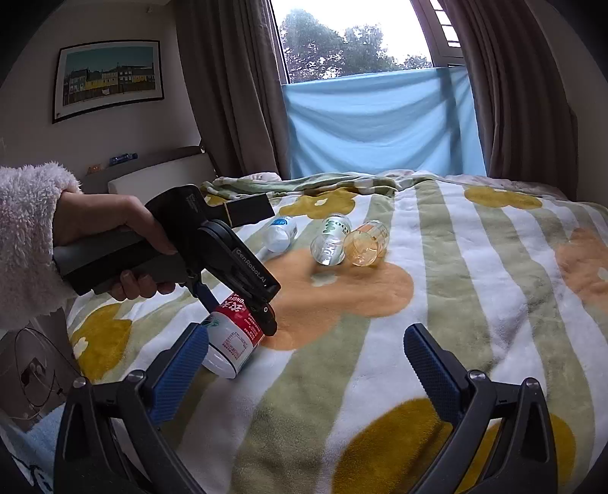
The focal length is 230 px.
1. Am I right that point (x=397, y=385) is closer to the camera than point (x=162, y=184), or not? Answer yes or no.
yes
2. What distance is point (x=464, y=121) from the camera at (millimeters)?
approximately 812mm
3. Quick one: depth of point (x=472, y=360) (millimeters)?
approximately 157mm
